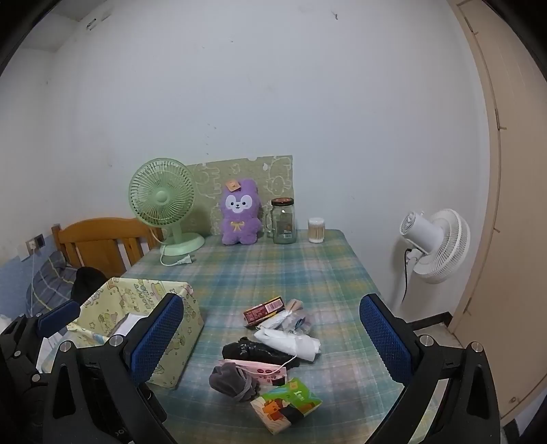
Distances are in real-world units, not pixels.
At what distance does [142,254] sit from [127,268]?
0.170 metres

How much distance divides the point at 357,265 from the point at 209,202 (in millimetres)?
564

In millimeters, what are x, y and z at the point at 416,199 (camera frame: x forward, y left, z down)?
(727, -612, -150)

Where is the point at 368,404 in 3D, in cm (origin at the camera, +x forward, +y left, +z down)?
(18.6, -12.6, 22.0)

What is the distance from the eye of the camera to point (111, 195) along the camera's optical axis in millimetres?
762

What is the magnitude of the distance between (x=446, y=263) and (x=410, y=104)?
2.051ft

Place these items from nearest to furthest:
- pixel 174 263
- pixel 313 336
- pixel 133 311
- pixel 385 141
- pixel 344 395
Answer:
pixel 344 395 → pixel 313 336 → pixel 133 311 → pixel 174 263 → pixel 385 141

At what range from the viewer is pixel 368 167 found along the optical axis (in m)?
0.700

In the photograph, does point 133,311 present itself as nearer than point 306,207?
Yes

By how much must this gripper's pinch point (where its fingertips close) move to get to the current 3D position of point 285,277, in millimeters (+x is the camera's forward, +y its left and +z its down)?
(375, -33, 66)

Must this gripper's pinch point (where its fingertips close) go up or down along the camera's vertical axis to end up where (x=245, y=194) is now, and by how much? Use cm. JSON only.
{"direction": "up", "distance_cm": 17.5}

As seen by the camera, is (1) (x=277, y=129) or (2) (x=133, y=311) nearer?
(2) (x=133, y=311)

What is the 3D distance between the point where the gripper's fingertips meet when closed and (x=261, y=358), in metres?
0.176

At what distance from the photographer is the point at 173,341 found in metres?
0.245

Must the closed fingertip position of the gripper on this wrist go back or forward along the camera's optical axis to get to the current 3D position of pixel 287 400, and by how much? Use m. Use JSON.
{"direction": "forward", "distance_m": 0.065}

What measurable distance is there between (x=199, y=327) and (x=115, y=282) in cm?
20.4

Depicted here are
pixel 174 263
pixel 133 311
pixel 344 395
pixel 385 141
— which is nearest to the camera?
pixel 344 395

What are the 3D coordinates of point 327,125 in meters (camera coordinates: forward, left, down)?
(0.655, -0.196, -0.389)

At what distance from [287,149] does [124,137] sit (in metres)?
0.700

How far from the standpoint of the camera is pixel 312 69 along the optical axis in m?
0.575

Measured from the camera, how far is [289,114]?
648 mm

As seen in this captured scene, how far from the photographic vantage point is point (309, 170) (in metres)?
0.719

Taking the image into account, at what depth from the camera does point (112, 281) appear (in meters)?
0.333

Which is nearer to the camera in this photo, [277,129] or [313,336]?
[313,336]

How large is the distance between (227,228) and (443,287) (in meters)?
1.199

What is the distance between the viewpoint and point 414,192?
718mm

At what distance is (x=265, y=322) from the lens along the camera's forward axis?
0.333 metres
